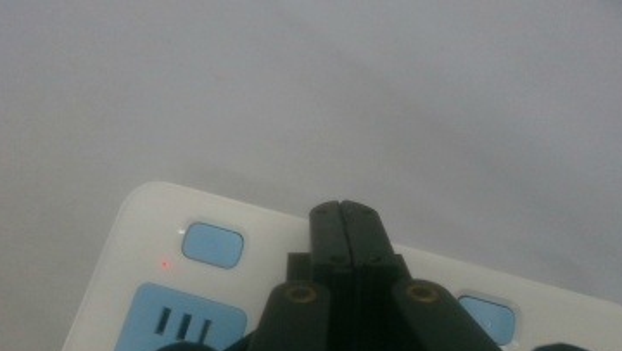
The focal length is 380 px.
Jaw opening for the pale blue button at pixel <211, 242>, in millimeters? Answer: 11mm
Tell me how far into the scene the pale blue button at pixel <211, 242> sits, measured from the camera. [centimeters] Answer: 11.3cm
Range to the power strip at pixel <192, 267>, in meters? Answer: 0.111m
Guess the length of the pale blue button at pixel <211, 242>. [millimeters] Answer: 17mm
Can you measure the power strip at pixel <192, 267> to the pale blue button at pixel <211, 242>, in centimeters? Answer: 0.9cm
